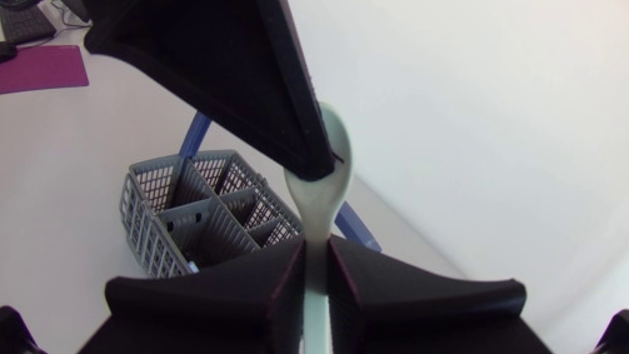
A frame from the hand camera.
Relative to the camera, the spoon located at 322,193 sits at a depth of 3.8 in.
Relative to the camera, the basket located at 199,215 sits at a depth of 11.3 in.
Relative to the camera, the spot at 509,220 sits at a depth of 23.3 in.
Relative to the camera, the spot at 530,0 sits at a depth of 17.5 in.
